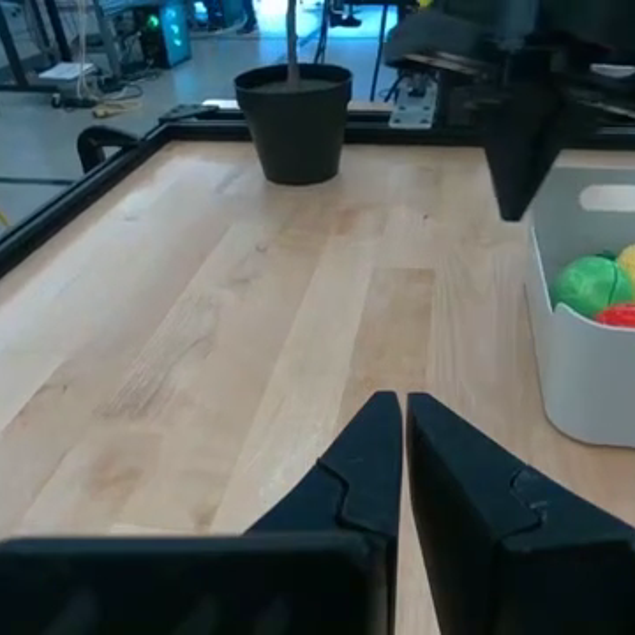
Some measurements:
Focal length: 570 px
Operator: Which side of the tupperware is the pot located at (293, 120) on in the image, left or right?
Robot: Left.
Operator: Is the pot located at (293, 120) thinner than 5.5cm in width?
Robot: No.
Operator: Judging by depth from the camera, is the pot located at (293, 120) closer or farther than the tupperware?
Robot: Farther.
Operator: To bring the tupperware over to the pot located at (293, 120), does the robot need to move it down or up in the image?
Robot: Up.
